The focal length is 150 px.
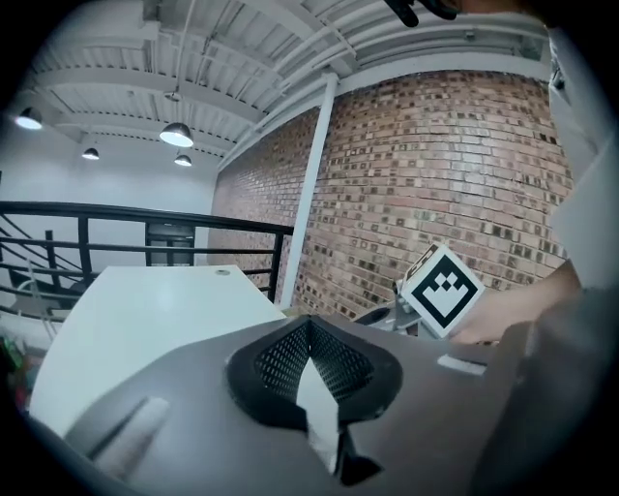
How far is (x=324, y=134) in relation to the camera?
1.003 metres

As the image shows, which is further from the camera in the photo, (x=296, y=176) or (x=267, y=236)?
(x=267, y=236)

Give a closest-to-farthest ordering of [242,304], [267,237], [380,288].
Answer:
[242,304]
[380,288]
[267,237]

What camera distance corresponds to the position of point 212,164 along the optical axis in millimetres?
4333

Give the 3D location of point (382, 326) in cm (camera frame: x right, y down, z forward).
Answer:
(8.7, 9.7, 15.0)

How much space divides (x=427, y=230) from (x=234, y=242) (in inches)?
114.87

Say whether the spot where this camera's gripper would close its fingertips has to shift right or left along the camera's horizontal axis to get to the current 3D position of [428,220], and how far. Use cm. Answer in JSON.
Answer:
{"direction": "right", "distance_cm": 63.4}

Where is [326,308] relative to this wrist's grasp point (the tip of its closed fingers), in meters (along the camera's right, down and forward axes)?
(0.129, 0.447, 0.994)

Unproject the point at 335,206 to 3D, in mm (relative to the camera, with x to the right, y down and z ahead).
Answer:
(199, -297, 1090)

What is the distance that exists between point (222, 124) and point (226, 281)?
402.2cm

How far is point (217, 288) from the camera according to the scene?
462 mm

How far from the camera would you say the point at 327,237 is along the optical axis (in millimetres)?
1130

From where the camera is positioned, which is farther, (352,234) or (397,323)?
(352,234)

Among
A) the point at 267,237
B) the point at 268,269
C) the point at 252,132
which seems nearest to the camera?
the point at 268,269

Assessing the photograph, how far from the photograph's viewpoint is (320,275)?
1.161 metres

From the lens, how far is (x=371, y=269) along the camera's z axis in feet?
2.868

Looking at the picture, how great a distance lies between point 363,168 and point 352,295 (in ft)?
2.948

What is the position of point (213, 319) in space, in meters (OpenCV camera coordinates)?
(-0.248, 0.191, 0.316)

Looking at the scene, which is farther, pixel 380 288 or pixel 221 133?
pixel 221 133

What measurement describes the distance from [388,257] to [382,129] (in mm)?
893

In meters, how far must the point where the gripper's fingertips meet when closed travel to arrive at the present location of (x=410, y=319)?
0.100

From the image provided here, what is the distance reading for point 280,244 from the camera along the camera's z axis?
1.264 m

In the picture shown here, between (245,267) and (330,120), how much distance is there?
2.270 metres

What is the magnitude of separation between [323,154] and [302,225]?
2.265 ft

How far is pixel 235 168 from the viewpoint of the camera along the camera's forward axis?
312.5 cm

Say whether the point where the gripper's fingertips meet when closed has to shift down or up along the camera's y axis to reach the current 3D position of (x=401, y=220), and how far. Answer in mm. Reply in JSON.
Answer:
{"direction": "up", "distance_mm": 199}

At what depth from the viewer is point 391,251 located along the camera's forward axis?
79.6 cm
